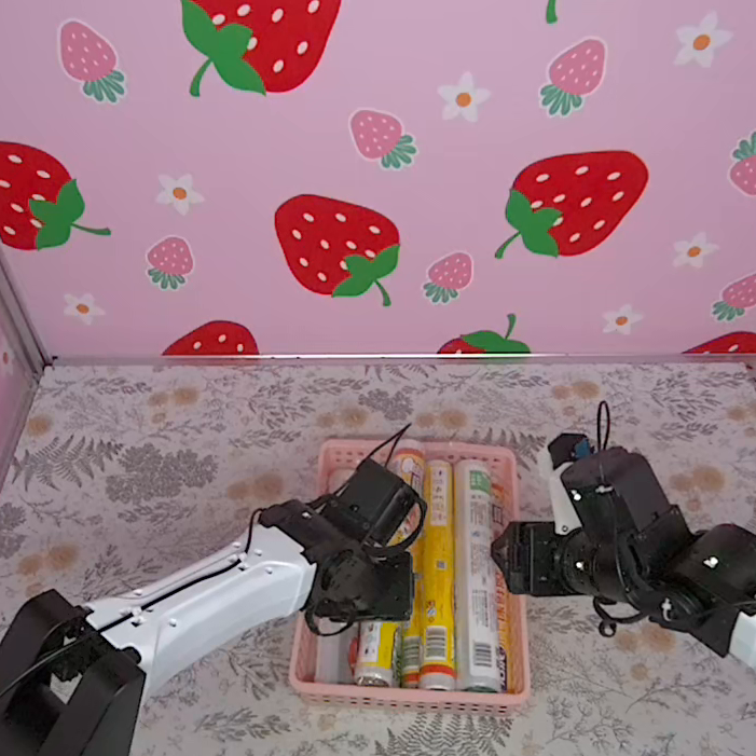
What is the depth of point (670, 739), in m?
0.87
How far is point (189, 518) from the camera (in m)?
1.06
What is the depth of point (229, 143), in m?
0.99
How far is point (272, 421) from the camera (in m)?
1.16
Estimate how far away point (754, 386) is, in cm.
121.7
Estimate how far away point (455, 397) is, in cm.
119.7
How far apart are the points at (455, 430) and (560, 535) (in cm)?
45.6
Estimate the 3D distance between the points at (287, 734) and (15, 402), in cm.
69.7
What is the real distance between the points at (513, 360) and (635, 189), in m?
0.31
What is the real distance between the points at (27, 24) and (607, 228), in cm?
76.9
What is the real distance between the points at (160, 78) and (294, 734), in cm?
77.9
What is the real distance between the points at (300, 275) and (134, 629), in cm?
76.1
